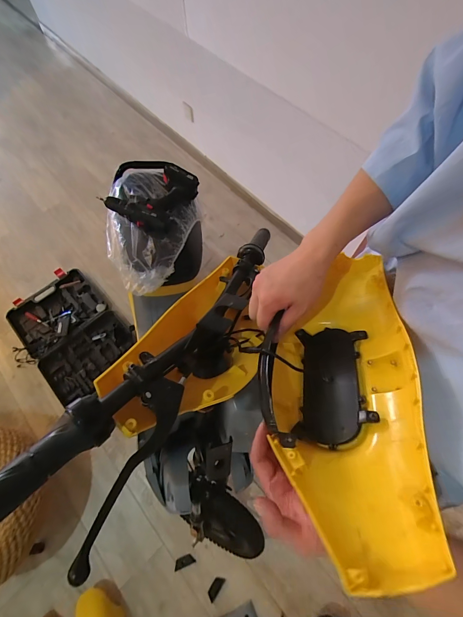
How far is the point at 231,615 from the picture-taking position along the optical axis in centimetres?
100.2

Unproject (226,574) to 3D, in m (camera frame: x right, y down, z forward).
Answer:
(-0.018, 0.952, 1.046)

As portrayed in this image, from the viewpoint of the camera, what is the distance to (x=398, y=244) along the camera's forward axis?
348mm

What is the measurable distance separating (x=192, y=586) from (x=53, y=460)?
1133mm

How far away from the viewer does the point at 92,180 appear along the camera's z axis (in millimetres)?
1842

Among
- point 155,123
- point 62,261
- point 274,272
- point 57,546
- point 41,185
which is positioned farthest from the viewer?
point 155,123

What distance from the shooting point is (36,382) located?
1346 millimetres

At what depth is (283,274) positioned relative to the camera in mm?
376

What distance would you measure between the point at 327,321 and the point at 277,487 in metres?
0.23

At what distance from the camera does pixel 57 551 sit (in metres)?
1.07

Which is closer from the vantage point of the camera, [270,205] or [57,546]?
[57,546]

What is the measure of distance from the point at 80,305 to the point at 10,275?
1.341 feet

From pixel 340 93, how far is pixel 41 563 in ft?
6.22

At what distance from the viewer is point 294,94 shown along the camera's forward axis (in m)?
0.84

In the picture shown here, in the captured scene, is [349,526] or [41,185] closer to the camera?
[349,526]

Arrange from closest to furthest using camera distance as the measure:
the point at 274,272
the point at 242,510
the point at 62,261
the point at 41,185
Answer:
the point at 274,272, the point at 242,510, the point at 62,261, the point at 41,185

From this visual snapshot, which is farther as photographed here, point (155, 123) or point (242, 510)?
point (155, 123)

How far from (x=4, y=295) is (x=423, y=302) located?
172.7cm

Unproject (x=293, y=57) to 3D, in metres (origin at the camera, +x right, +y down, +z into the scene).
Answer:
(0.148, -0.606, 0.685)

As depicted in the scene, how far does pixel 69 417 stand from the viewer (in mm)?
286

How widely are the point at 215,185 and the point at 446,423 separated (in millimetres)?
1868

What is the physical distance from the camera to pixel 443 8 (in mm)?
620

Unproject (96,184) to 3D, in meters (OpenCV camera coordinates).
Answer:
(-0.871, -0.806, 1.853)
